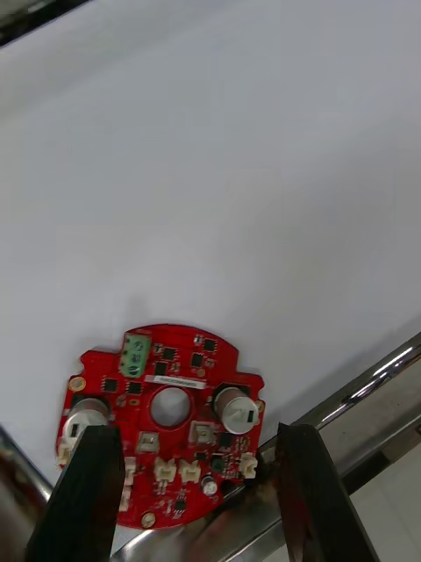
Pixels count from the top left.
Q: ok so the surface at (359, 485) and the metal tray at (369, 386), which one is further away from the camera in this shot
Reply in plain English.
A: The metal tray at (369, 386), I'd say.
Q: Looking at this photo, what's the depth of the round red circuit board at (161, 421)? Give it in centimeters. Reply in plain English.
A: Maybe 16.1 centimetres.
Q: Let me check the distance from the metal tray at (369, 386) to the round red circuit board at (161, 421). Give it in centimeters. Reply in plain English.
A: roughly 10.7 centimetres
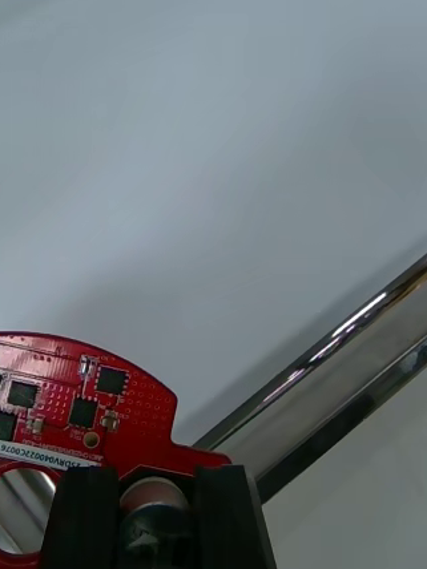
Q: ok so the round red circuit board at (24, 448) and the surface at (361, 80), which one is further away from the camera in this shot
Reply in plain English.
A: The surface at (361, 80), I'd say.
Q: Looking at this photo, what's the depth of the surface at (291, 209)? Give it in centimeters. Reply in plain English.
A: Maybe 24.0 centimetres.
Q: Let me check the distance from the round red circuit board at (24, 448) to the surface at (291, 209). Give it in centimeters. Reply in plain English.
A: roughly 16.5 centimetres
